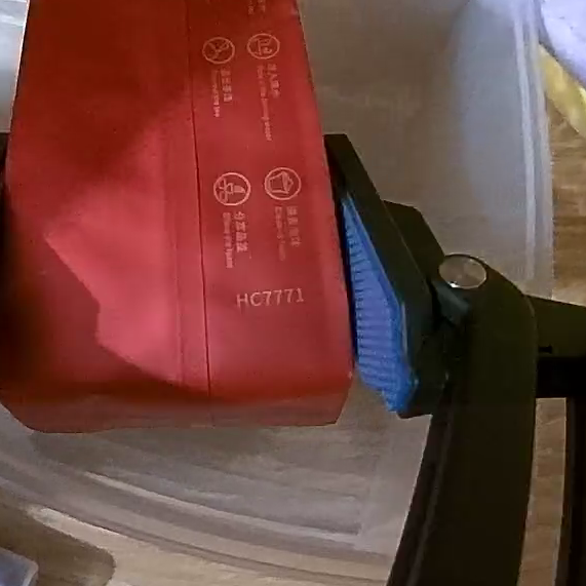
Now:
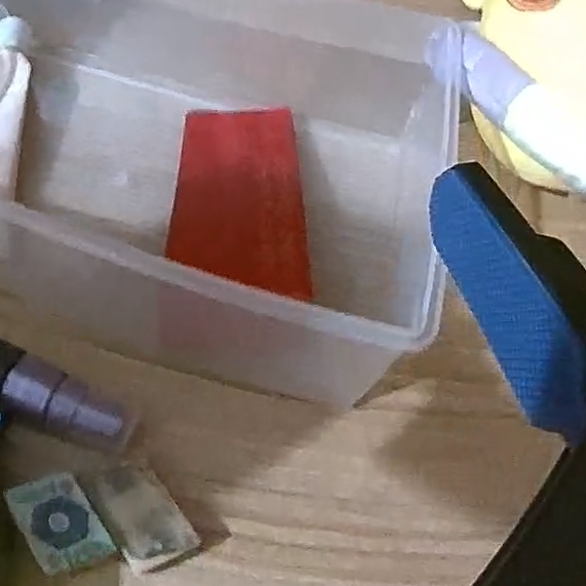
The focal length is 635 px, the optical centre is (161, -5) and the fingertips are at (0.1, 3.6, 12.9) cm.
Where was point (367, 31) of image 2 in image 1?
out of view
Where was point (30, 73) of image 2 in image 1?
out of view
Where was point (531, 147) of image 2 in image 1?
out of view
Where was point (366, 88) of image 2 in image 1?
[369, 18]
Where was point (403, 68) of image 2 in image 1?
out of view
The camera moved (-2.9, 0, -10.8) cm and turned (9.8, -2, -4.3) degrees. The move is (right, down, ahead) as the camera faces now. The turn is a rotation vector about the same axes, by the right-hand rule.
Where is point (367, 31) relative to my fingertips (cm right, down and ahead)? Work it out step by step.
In image 1: out of view, so can't triangulate
Depth ≈ 28.4 cm
Right of the camera ≈ 9.6 cm
Down from the camera ≈ 1.7 cm
Offset = (right, down, depth) - fingertips = (9.6, 1.7, 28.4) - (0.1, 3.6, 12.9) = (9.5, -1.9, 15.5) cm
Between the fingers? no
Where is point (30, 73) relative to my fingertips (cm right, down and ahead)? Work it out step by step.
In image 1: out of view, so can't triangulate
Depth ≈ 31.9 cm
Right of the camera = (x - centre x) · depth / focal length = (30 - 161) · 31.9 / 635 = -6.6 cm
Down from the camera = (y - centre y) · depth / focal length = (73 - (-5)) · 31.9 / 635 = 3.9 cm
Offset = (right, down, depth) - fingertips = (-6.6, 3.9, 31.9) - (0.1, 3.6, 12.9) = (-6.7, 0.3, 19.0) cm
Between the fingers? no
